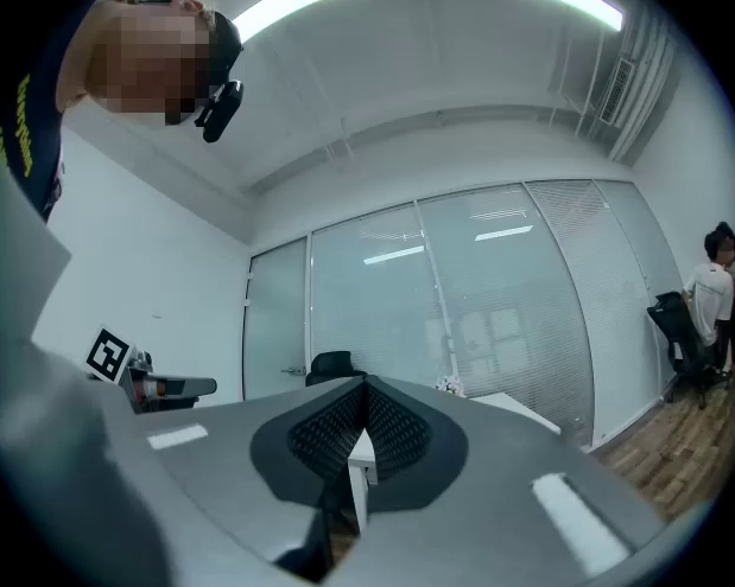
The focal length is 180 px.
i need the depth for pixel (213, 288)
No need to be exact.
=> I'd estimate 157 cm.
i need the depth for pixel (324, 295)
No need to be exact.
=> I'd estimate 153 cm.
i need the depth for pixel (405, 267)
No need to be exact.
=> I'd estimate 136 cm.
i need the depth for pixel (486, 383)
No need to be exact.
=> I'd estimate 97 cm.
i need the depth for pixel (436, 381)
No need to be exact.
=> I'd estimate 109 cm.
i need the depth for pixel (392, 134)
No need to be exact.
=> I'd estimate 184 cm.
